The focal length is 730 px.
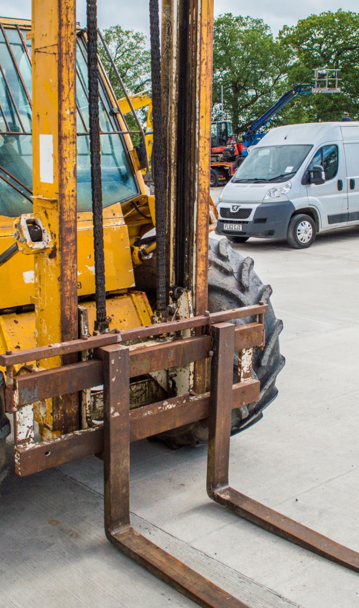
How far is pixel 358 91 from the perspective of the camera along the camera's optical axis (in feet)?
163

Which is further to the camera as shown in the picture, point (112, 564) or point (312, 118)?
point (312, 118)

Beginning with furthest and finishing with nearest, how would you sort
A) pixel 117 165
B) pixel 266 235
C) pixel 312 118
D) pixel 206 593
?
pixel 312 118 → pixel 266 235 → pixel 117 165 → pixel 206 593

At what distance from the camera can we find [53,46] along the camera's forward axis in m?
2.83

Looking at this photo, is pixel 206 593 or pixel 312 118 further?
pixel 312 118

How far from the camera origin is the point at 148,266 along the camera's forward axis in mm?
4110

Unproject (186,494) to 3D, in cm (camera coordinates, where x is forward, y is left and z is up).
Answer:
(374, -4, -95)

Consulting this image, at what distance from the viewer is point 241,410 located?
3751 mm

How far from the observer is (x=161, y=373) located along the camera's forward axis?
3653 millimetres

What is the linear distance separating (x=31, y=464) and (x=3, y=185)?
1.49 m

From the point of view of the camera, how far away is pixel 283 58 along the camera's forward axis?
55283mm

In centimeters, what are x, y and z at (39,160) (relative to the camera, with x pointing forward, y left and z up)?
(302, 59, 60)

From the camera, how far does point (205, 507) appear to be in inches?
142

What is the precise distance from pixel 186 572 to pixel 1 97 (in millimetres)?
2573

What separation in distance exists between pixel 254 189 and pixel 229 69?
4544 cm

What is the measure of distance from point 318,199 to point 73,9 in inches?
426

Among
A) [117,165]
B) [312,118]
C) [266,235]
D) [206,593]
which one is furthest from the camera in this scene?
[312,118]

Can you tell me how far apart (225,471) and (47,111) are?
74.8 inches

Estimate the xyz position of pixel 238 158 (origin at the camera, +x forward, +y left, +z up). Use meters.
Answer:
(29.54, -2.44, 5.98)

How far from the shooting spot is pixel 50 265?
121 inches

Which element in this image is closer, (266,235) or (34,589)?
(34,589)

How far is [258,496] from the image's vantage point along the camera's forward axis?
3.75 metres

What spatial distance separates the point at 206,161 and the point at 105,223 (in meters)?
0.71
